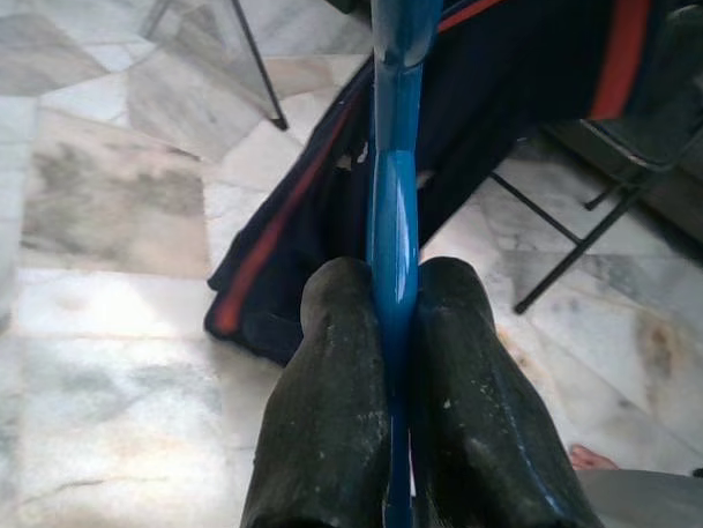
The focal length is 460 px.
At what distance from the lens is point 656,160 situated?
2.239 ft

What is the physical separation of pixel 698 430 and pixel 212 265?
1.008 meters

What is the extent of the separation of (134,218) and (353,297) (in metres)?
0.862

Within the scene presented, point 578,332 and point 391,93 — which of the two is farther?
point 578,332

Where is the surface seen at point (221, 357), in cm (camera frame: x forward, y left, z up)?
(76.1, 21.5, -15.4)

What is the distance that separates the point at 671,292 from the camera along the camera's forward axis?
1.095 metres

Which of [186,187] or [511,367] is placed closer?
[511,367]

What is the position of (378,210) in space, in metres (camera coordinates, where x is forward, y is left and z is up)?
(0.089, -0.005, 0.010)

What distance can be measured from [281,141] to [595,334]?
2.605 feet

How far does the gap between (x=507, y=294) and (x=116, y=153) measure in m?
0.839

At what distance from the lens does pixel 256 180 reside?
37.58 inches

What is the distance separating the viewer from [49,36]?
3.293 ft

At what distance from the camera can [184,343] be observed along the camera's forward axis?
75.4cm

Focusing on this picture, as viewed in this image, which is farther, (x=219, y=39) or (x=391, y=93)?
(x=219, y=39)

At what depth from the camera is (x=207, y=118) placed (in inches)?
39.49

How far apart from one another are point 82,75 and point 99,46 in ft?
0.334

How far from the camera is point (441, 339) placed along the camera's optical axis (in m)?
0.070

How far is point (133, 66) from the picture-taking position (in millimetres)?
1023

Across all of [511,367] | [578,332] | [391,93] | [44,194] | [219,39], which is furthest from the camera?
[219,39]

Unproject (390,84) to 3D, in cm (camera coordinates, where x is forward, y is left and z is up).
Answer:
(9.0, -0.8, 3.5)

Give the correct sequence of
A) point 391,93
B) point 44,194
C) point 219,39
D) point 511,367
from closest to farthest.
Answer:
point 511,367
point 391,93
point 44,194
point 219,39

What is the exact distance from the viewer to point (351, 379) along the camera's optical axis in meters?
0.061

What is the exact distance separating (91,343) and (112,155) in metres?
0.385
